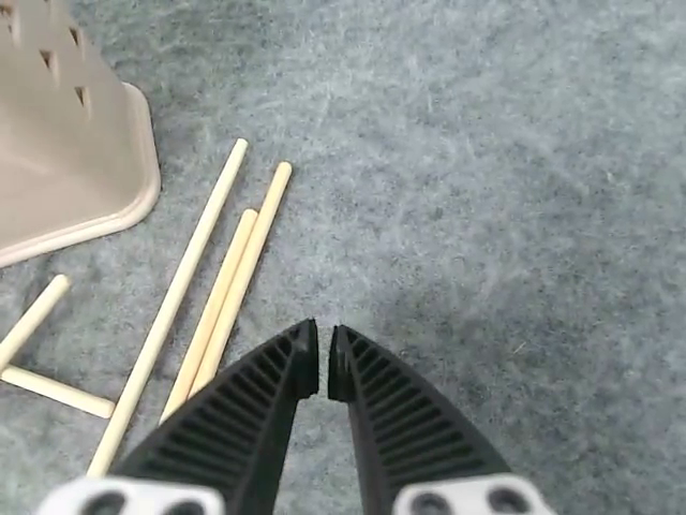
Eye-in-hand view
Prompt: Find the distance between point (547,237) and the camera. (Unit: m) Format: JSON
Response: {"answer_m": 0.167}

Prompt: What distance is there between point (575,166) and point (283,252) in m? Format: JSON
Response: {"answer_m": 0.110}

Prompt: Give me the depth of point (554,364). (Unit: m) Format: JSON
Response: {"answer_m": 0.153}

Prompt: What depth does the camera see point (518,219) at in m? Format: JSON
Response: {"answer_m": 0.171}

Prompt: How far away from the viewer does point (575,166) sit in m? Format: JSON
Response: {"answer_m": 0.175}

Prompt: Distance between point (554,364) and point (200,42) please
(Unit: m) Format: JSON
Response: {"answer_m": 0.196}

Prompt: Depth estimate for point (283,252), please. (Unit: m) Format: JSON
Response: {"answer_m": 0.178}

